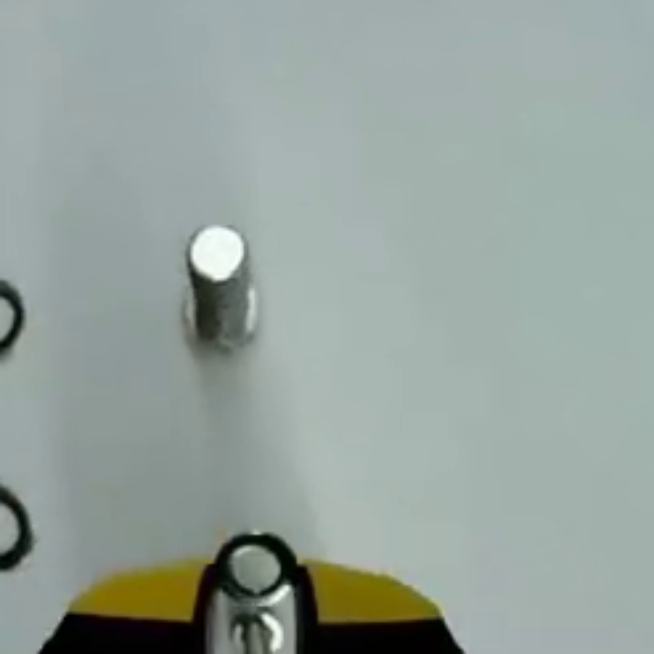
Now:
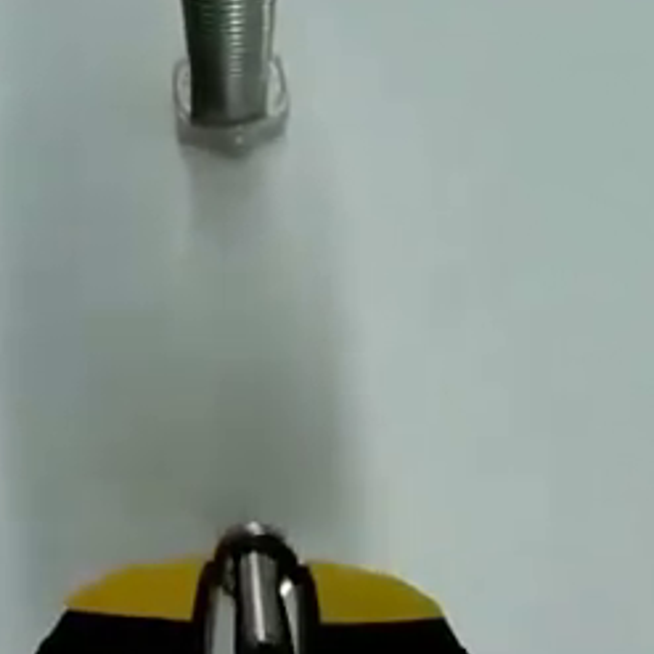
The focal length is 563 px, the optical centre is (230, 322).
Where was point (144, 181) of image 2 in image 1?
[164, 371]
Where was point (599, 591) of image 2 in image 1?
[503, 641]
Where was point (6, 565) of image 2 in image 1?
hidden
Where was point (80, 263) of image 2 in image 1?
[122, 429]
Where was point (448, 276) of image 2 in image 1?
[375, 430]
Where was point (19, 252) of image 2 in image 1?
[79, 421]
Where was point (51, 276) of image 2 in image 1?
[103, 438]
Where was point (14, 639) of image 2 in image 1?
out of view
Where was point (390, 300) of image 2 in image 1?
[334, 449]
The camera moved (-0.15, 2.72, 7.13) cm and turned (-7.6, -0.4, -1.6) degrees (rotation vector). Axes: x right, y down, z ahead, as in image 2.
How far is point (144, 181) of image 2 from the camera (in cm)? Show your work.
In image 1: (164, 371)
Lens distortion: small
Corrected for the turn = (164, 371) rotated by (7.6, 0.4, 1.6) degrees = (168, 294)
Shift in y = 294 - 181 = 113 px
Pixels from centre = 294 - 322 = -28 px
Depth = (focal length * move down - pixels from centre * move ahead) / shift = (563 * 2.72 - (-28) * 7.13) / 113 = (1531.36 - (-199.64)) / 113 = 1731 / 113 = 15.3 cm
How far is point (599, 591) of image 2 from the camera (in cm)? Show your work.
In image 1: (503, 641)
Lens distortion: too large to triangulate
Estimated depth ~ 13.0 cm
